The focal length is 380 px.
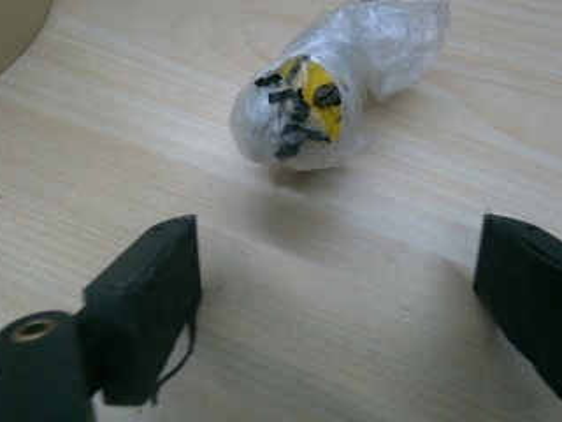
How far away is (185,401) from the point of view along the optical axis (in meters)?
0.094

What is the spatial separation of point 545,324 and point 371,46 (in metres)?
0.082

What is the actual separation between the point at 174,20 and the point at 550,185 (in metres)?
0.153

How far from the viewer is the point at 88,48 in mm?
155

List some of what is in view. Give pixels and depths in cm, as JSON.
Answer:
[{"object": "wrapper wad", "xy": [318, 97], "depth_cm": 8.8}]

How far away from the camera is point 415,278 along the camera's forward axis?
0.103 metres

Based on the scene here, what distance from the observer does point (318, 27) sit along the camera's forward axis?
107mm

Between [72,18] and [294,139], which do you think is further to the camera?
[72,18]

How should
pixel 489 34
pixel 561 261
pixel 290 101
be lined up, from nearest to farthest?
pixel 561 261 → pixel 290 101 → pixel 489 34

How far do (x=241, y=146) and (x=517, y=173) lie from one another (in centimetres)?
8.6

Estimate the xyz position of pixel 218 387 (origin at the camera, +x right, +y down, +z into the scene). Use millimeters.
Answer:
(-15, 43, 94)

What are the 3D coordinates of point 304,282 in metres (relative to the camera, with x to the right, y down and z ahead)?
(0.007, 0.020, 0.105)

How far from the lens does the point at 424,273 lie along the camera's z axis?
10.3 cm

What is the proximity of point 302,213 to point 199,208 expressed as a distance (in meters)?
0.032

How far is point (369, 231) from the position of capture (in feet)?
0.362

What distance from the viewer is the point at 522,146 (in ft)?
0.393

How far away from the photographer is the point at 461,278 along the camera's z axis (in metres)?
0.102

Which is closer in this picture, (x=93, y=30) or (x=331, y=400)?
(x=331, y=400)
